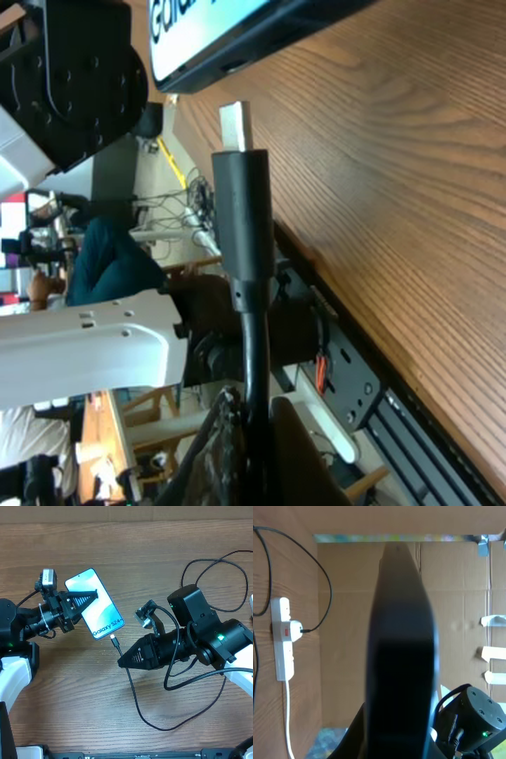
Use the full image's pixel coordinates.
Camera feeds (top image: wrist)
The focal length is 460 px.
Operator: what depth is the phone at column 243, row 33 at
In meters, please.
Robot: Maybe 0.056 meters.
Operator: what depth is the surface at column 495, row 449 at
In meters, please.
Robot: Maybe 0.306 meters.
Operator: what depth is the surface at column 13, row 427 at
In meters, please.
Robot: Maybe 2.099 meters.
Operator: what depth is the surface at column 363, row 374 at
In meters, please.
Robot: Maybe 0.391 meters.
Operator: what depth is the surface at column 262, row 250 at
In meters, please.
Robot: Maybe 0.083 meters.
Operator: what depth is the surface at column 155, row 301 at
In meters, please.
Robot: Maybe 0.359 meters.
